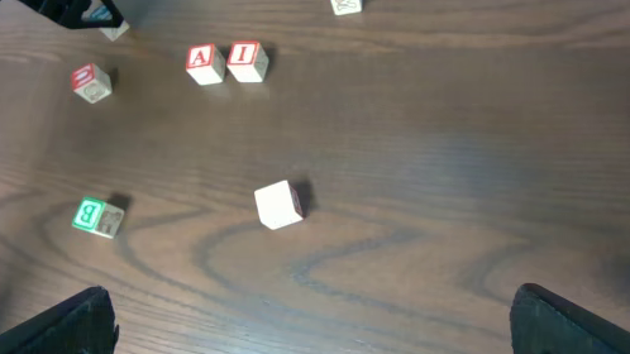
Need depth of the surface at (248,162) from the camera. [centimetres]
Roughly 40.3 centimetres.
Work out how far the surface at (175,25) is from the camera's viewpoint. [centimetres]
It's roughly 50.1 centimetres from the lens.
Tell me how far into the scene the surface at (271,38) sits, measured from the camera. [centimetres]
It's roughly 45.3 centimetres from the lens.
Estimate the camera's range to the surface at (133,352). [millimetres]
About 365 millimetres.
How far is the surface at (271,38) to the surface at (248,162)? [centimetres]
I'd say 14.9 centimetres.
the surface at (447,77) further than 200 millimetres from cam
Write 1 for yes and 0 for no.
1
